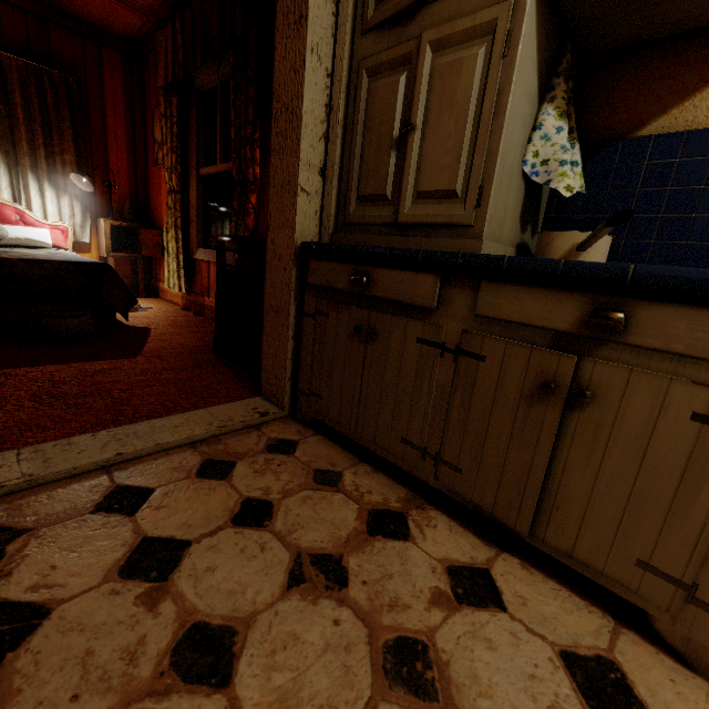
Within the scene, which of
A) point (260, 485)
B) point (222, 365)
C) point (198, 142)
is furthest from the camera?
point (198, 142)

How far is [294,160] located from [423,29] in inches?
24.2

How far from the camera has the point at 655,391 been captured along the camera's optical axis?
74 centimetres

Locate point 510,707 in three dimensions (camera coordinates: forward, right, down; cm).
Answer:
(65, 29, 65)

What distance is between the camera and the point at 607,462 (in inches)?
31.9

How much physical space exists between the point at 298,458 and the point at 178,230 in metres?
3.29

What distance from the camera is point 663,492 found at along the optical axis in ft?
2.45

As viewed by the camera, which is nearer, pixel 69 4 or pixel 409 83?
pixel 409 83

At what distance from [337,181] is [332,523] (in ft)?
4.36

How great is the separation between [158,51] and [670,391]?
182 inches

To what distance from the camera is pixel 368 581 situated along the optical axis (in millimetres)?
878

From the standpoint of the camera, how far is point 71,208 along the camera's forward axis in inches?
160

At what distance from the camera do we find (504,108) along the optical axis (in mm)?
1026

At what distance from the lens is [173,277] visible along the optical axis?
3.96 metres

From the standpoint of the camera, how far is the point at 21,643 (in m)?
0.67

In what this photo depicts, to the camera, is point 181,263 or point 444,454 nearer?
point 444,454

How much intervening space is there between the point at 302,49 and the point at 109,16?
4.09 m

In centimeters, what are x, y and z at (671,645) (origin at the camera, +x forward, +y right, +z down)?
(77, 69, 63)

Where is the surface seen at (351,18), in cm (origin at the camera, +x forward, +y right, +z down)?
(137, -1, -130)

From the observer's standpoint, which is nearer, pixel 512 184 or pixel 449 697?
pixel 449 697

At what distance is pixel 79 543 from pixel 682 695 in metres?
1.37

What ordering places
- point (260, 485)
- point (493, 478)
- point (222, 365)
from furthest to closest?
point (222, 365), point (260, 485), point (493, 478)

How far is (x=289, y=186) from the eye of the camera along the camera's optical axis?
58.1 inches
